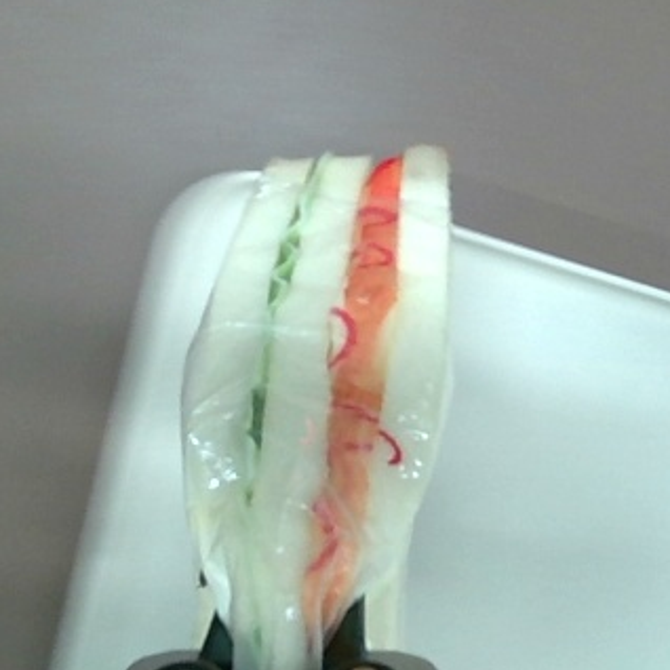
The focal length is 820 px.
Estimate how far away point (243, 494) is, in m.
0.14
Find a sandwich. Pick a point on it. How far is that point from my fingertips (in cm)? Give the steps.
Where the fingertips would meet: at (299, 616), depth ≈ 16.3 cm
Sandwich: at (312, 451), depth ≈ 14.3 cm
Forward = object depth - fingertip depth = 14.3 - 16.3 = -2.0 cm
Right of the fingertips ≈ 0.4 cm
Down from the fingertips ≈ -3.5 cm
Straight-line distance = sqrt(forward^2 + right^2 + down^2) = sqrt((-2.0)^2 + 0.4^2 + (-3.5)^2) = 4.1 cm
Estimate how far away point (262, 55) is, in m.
0.30
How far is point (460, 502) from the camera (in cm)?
32.9
